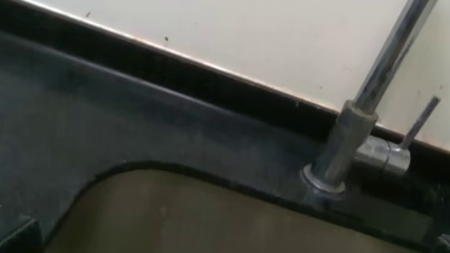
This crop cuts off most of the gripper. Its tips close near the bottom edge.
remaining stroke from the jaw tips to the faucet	274mm
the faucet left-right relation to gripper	right
